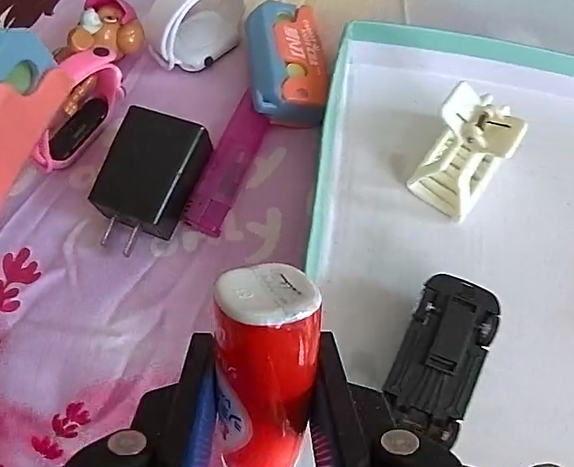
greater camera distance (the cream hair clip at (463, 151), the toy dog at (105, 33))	the toy dog
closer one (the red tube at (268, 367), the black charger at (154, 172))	the red tube
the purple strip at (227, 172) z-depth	234 millimeters
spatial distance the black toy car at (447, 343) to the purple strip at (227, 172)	126 millimeters
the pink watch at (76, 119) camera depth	243 millimeters
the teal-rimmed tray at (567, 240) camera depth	216 millimeters
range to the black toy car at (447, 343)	177 millimeters
